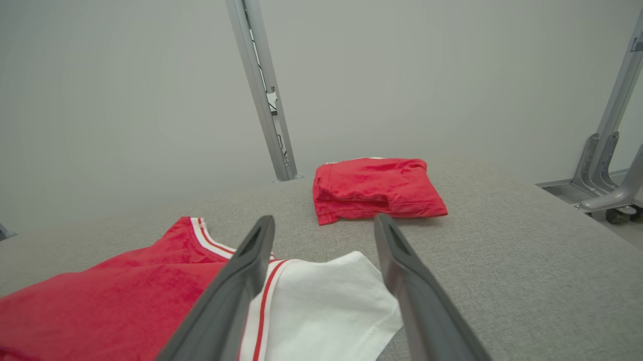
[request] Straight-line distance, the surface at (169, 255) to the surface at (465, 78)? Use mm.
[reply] 789
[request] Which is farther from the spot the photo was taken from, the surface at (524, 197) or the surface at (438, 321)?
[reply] surface at (524, 197)
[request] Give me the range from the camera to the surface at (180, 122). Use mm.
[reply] 664
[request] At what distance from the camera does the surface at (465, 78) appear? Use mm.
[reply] 660
